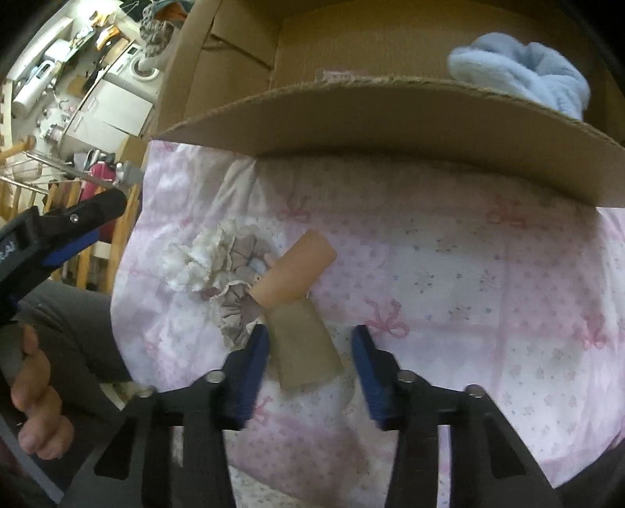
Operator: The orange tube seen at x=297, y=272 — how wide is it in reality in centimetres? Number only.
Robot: 2.3
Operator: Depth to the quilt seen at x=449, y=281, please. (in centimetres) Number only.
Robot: 10.6
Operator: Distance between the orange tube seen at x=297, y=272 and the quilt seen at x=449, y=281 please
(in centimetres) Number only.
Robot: 8.0
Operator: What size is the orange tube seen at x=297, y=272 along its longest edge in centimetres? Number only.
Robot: 5.0
